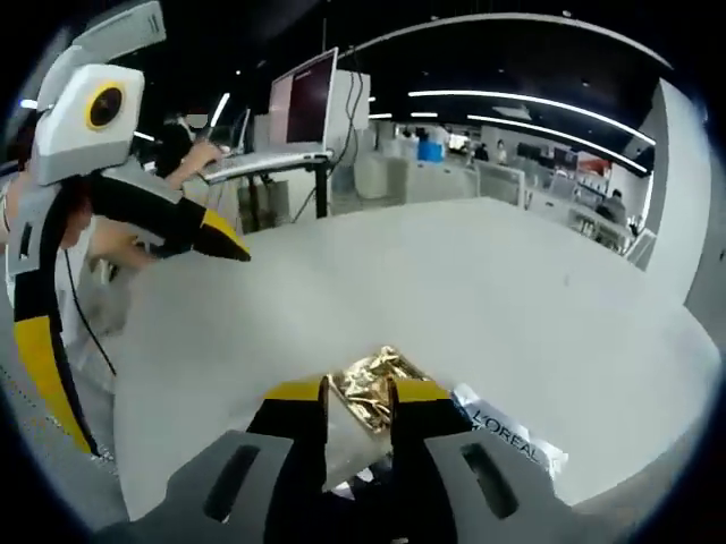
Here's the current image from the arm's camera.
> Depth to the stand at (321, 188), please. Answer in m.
Along the camera's viewing axis, the stand at (321, 188) is 0.651 m out.
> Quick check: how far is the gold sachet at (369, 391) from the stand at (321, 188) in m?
The estimated distance from the stand at (321, 188) to the gold sachet at (369, 391) is 0.601 m.
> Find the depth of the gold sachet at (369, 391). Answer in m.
The depth at the gold sachet at (369, 391) is 0.159 m.
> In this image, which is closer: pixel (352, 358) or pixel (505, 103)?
The nearer to the camera, of pixel (352, 358) and pixel (505, 103), is pixel (352, 358).
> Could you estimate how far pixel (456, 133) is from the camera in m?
The distance between the lens and pixel (456, 133) is 3.972 m.
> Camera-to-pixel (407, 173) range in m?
The distance from the camera to pixel (407, 173) comes out to 2.755 m.
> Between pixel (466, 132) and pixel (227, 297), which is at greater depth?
Between pixel (227, 297) and pixel (466, 132), the one that lies farther from the camera is pixel (466, 132).
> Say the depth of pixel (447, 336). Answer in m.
Pixel (447, 336) lies at roughly 0.209 m from the camera.
